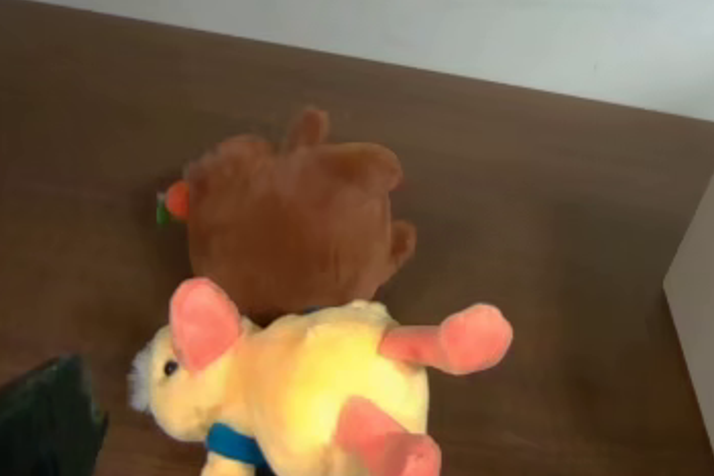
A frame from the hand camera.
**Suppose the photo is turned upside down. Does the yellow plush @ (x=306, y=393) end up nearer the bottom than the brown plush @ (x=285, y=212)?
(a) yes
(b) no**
(b)

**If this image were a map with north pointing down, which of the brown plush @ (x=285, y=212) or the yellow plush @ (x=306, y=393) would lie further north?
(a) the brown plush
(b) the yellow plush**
(b)

